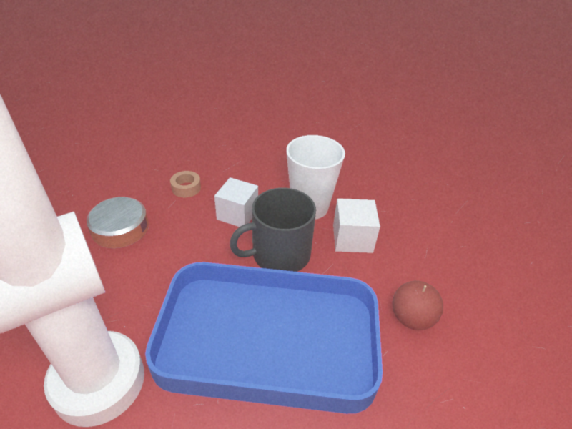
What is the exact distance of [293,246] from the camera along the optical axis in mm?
578

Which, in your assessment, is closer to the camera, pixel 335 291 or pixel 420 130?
pixel 335 291

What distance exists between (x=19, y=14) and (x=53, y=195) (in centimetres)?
95.9

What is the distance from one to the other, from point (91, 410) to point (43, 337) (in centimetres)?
11.1

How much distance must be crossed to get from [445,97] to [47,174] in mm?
882

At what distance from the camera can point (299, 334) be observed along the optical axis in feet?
1.78

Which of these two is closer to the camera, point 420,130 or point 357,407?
point 357,407

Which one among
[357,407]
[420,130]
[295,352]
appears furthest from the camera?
[420,130]

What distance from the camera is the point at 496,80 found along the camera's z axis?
1122 millimetres

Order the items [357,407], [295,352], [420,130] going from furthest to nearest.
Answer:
[420,130] → [295,352] → [357,407]

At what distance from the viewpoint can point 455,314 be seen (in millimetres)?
576

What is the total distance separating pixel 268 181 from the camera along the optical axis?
0.77m

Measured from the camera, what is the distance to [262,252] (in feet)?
1.96

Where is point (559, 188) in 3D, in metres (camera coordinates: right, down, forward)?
(0.505, -0.048, 0.791)

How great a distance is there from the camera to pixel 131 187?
0.74 m

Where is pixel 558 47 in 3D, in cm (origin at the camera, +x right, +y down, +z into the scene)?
(83.3, -51.1, 131.3)

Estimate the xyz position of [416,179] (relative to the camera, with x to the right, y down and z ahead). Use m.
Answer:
(0.242, -0.064, 0.793)

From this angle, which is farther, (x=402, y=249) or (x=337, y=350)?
(x=402, y=249)

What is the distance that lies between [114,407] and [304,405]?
0.658ft

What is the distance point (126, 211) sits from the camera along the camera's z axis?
649 mm

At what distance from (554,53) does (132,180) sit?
126.3 centimetres

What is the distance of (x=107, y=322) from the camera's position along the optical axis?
0.55 meters

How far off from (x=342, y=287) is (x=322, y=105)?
0.54m
